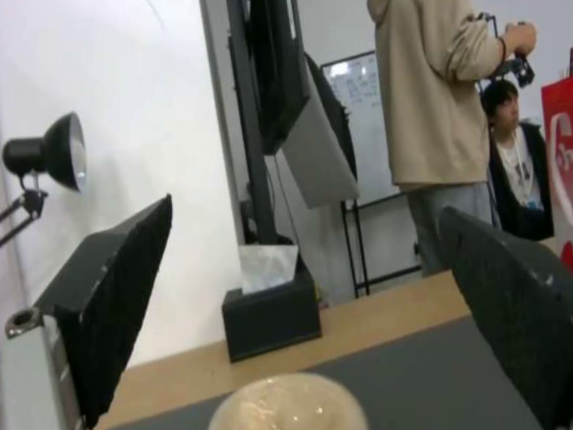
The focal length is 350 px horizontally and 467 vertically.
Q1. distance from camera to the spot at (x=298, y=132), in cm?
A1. 202.3 cm.

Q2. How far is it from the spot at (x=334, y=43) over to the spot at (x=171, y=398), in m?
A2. 2.969 m.

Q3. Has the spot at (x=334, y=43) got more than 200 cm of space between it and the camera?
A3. Yes.

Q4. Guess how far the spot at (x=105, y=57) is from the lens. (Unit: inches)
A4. 33.3 in.

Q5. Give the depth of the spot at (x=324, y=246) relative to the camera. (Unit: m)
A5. 3.199 m.

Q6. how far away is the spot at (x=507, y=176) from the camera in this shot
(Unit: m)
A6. 2.284 m.

